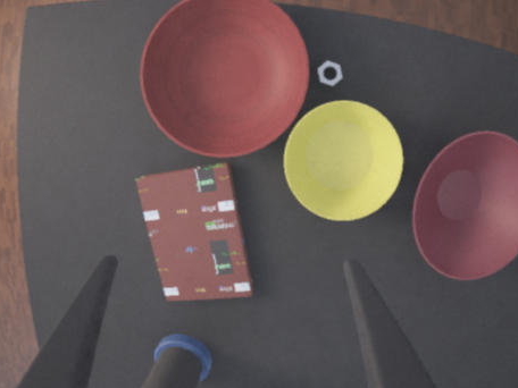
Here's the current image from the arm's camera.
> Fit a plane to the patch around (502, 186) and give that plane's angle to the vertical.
43 deg
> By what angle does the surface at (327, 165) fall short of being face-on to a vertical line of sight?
0 deg
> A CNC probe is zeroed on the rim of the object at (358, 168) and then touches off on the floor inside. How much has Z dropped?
1.8 in
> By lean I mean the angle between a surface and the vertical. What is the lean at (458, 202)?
90 deg
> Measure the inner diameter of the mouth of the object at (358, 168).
5.1 in
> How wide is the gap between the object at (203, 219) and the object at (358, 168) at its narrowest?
3.0 in
